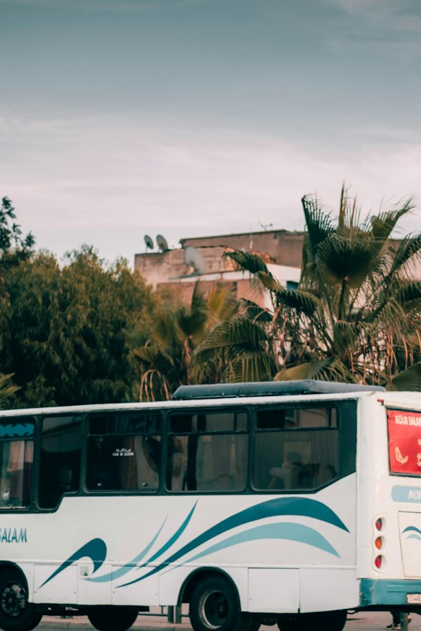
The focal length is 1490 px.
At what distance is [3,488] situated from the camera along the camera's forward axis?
882 inches

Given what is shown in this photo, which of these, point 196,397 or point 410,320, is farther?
point 410,320

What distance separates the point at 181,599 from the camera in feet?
65.1

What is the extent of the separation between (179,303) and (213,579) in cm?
2866

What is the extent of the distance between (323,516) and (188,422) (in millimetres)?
2552

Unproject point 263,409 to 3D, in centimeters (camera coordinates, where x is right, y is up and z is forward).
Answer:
(68, -121, 1916)

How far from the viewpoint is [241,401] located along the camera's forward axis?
63.6 ft

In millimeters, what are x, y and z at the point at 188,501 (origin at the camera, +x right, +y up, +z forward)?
(-298, -2487, 19860)

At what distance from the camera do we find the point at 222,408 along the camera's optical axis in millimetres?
19607

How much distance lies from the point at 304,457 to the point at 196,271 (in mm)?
59033

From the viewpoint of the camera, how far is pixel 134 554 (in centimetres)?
2034

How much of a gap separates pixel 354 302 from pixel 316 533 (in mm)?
7723

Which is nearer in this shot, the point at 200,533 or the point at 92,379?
the point at 200,533

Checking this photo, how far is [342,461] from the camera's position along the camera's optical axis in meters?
18.4

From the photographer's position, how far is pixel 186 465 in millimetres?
20052

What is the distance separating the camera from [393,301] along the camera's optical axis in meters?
24.8

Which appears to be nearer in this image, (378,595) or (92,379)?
(378,595)

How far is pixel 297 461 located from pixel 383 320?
649 centimetres

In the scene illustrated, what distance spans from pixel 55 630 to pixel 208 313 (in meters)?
16.3

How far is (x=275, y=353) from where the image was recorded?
2554 cm

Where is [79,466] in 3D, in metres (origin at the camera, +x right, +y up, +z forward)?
(-1.88, -2.16, 21.33)

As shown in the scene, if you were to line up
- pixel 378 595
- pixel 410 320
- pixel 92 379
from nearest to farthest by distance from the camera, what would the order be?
pixel 378 595
pixel 410 320
pixel 92 379

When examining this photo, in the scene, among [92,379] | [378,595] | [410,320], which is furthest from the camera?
[92,379]
